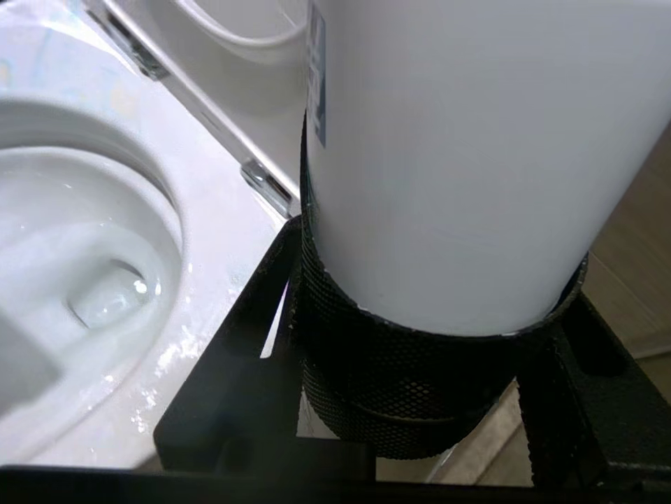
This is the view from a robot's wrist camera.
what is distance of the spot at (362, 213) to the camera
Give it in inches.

2.7 in.

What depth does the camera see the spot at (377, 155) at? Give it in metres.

0.061 m.

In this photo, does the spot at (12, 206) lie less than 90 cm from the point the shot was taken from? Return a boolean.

True

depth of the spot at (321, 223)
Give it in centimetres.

7.9 cm.

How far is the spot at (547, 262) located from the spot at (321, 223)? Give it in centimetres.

3.7 cm.

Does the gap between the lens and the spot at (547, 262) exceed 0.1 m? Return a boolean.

False

